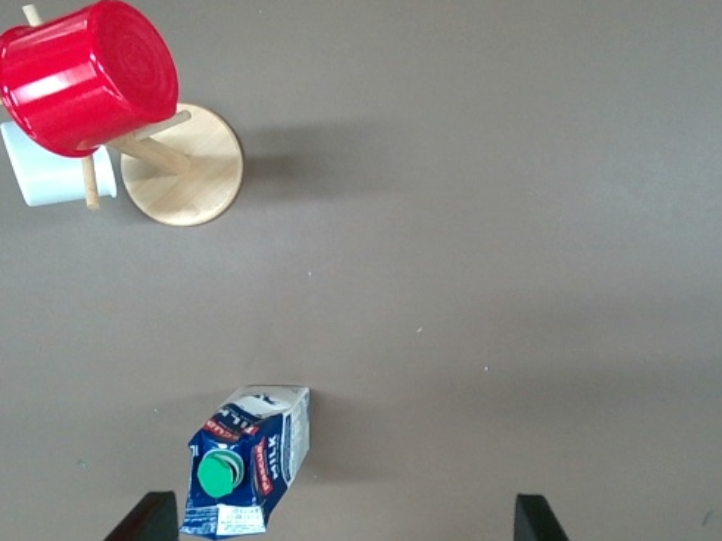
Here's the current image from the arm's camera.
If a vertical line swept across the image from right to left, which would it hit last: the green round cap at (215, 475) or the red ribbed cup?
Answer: the red ribbed cup
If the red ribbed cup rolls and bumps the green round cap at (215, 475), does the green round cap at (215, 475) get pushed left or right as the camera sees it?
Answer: right
